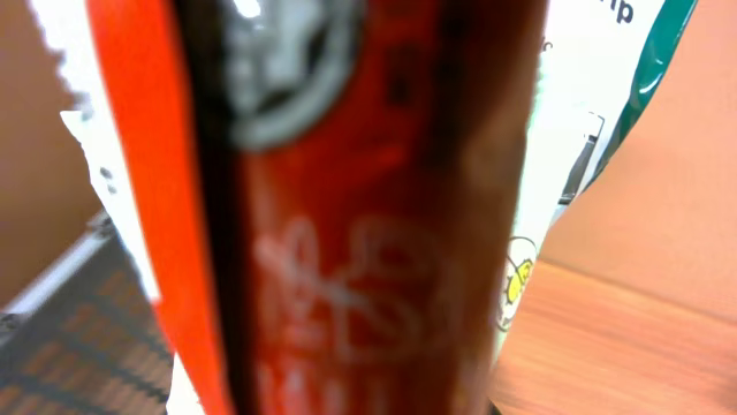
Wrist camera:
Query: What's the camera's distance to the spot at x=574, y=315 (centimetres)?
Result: 56.6
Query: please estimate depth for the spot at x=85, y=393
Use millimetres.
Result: 345
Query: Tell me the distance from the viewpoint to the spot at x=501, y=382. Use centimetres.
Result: 50.7
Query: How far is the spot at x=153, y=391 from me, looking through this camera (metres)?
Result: 0.417
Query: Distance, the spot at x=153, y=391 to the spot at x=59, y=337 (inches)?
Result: 5.6
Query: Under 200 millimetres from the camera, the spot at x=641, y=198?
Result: No
